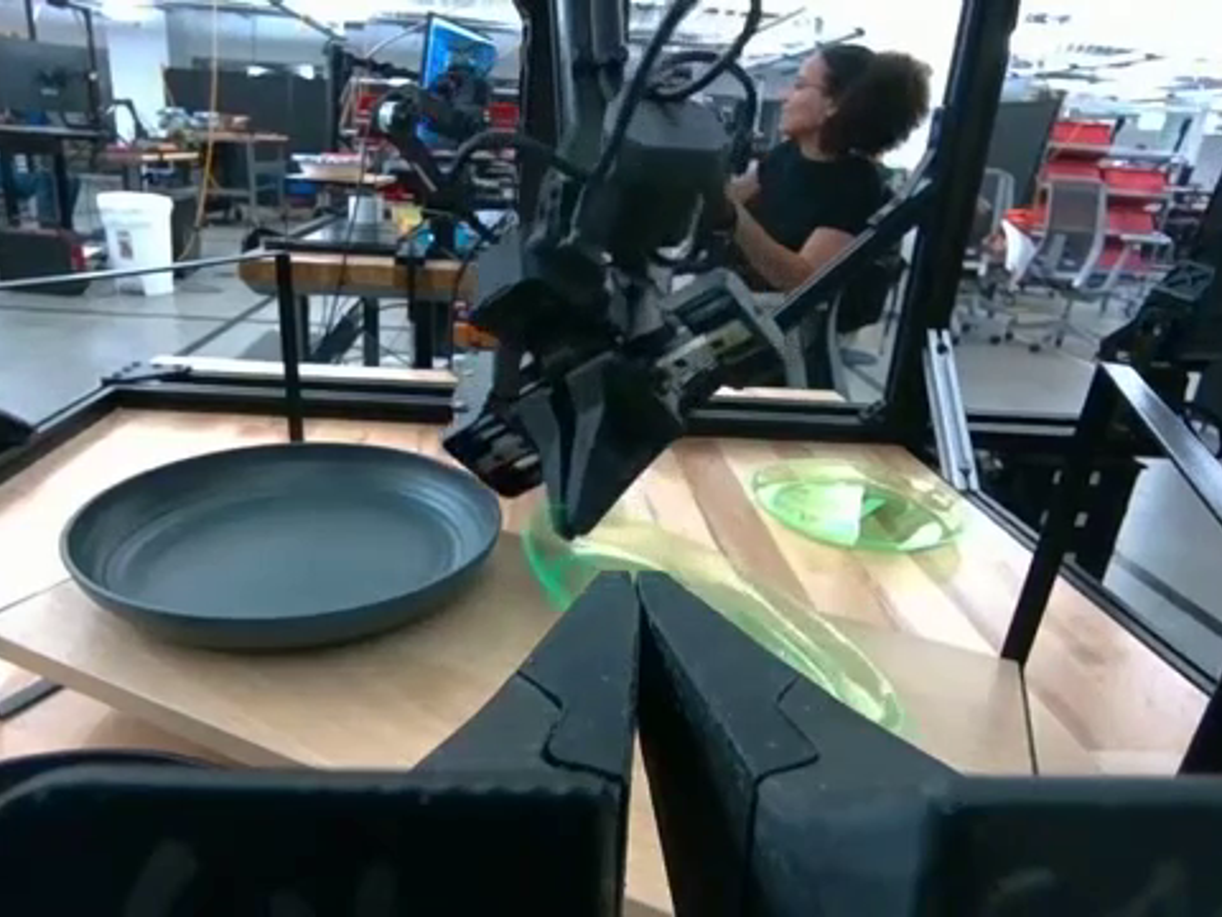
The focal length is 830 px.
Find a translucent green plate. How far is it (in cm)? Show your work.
Pixel: (861, 508)
Endpoints: (751, 489), (959, 522)
Size in pixels = sqrt((959 - 751)^2 + (522 - 489)^2) = 211 px
Physical size ≈ 16.4 cm
Distance from the camera = focal length * physical size / size in pixels = 830 * 16.4 / 211 = 64.5 cm
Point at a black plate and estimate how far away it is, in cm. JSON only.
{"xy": [268, 546], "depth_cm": 42.4}
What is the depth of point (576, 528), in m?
0.375
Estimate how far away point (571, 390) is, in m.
0.409
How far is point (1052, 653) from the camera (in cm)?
47.0
